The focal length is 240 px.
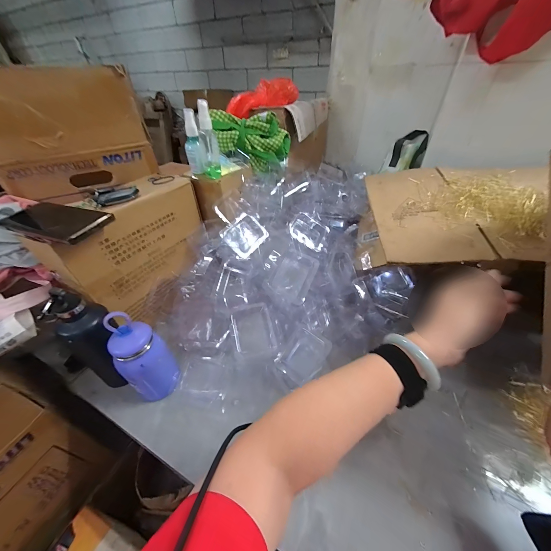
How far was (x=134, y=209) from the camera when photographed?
0.429 m

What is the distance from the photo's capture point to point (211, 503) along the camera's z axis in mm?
169

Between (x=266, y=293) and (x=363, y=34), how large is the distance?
2.843 ft

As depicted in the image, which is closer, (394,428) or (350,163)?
(394,428)

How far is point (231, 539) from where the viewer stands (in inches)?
5.93

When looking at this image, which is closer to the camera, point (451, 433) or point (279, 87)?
point (451, 433)

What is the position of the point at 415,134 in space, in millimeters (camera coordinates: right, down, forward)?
(463, -466, 779)

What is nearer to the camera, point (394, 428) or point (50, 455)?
point (394, 428)

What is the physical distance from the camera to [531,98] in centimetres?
54.7

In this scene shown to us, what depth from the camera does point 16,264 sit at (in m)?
0.437

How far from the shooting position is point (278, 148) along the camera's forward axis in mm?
585

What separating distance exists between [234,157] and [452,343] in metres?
0.589

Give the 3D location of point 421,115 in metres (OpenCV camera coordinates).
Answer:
(0.474, -0.520, 0.762)

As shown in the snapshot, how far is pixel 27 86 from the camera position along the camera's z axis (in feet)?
1.476

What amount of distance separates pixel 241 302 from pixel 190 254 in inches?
7.60

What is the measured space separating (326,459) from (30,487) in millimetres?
611

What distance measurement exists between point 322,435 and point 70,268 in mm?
429

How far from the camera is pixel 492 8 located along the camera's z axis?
0.473m

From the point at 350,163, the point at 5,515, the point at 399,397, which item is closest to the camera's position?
the point at 399,397

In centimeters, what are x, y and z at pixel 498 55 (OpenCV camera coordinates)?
(50.8, -50.1, 53.5)

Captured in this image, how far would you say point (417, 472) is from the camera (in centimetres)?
34.6

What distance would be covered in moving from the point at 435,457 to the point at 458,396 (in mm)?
119

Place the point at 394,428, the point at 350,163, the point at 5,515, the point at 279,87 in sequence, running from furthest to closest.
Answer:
1. the point at 350,163
2. the point at 279,87
3. the point at 5,515
4. the point at 394,428
